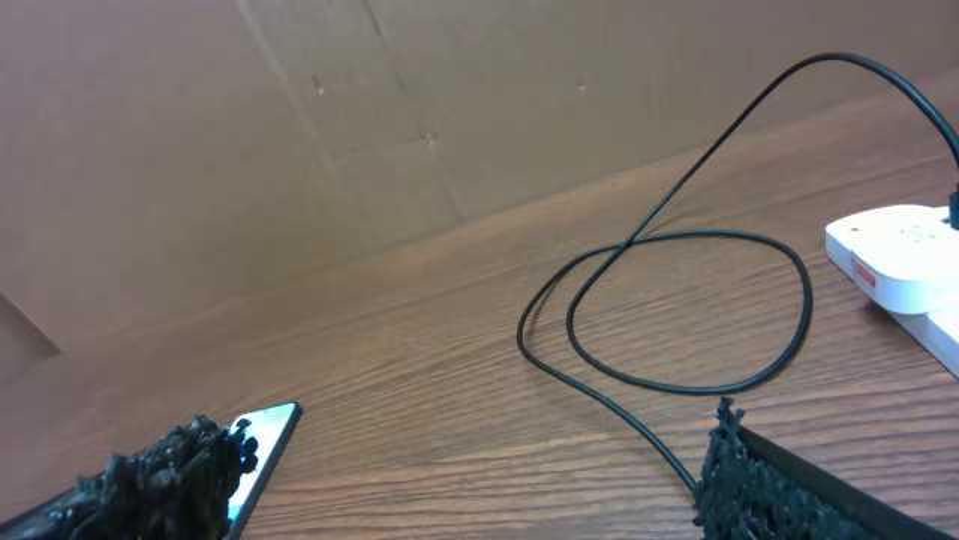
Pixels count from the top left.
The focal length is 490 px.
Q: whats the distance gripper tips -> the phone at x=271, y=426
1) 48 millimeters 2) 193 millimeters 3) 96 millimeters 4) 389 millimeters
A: 4)
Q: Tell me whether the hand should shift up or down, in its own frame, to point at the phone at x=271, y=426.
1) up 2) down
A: 2)
